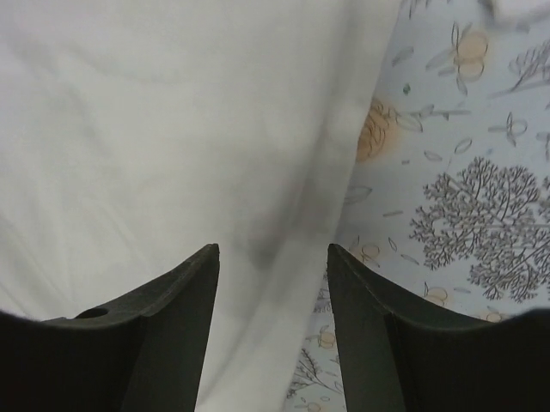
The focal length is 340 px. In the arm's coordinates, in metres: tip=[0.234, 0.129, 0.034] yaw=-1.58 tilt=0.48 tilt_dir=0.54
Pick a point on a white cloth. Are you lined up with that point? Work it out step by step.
White cloth: at (170, 126)
Going straight down, the gripper lands at: (289, 219)
Offset right in the picture ≈ -0.062 m
Offset up in the picture ≈ 0.044 m
Picture right, in the arm's axes = (cos(yaw), sin(yaw)) = (cos(-1.58), sin(-1.58)) = (-0.009, -1.000)
Picture up, in the arm's axes = (-sin(yaw), cos(yaw)) = (1.000, -0.009)
Move = offset right · picture right + offset up · picture up = -0.062 · (-0.009, -1.000) + 0.044 · (1.000, -0.009) = (0.045, 0.062) m
Goal = tip + move = (0.234, 0.129) + (0.045, 0.062) = (0.279, 0.191) m
Distance to move = √(0.045² + 0.062²) = 0.077 m
Lined up (within 0.02 m)? 0.077 ≥ 0.02, so no
